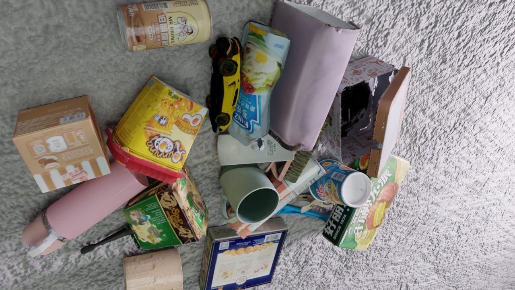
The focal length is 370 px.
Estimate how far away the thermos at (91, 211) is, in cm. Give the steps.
Opposite edges: (28, 253), (142, 175)
Physical span parallel to the image plane ≈ 21.8 cm
Span in pixels = √((142 − 28)² + (253 − 175)²) = 138 px
Depth = focal length × physical span ÷ span in pixels = 370 × 21.8 ÷ 138 = 58.4 cm
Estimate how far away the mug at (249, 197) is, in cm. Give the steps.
Opposite edges: (220, 199), (279, 199)
Physical span parallel to the image plane ≈ 11.0 cm
Span in pixels = 279 − 220 = 59 px
Depth = focal length × physical span ÷ span in pixels = 370 × 11.0 ÷ 59 = 69.0 cm
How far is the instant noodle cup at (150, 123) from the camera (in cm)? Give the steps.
Opposite edges: (180, 91), (134, 171)
Physical span parallel to the image plane ≈ 13.7 cm
Span in pixels = √((180 − 134)² + (171 − 91)²) = 92 px
Depth = focal length × physical span ÷ span in pixels = 370 × 13.7 ÷ 92 = 55.1 cm
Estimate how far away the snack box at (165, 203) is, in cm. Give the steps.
Opposite edges: (132, 236), (204, 201)
Physical span parallel to the image plane ≈ 13.5 cm
Span in pixels = √((204 − 132)² + (236 − 201)²) = 80 px
Depth = focal length × physical span ÷ span in pixels = 370 × 13.5 ÷ 80 = 62.4 cm
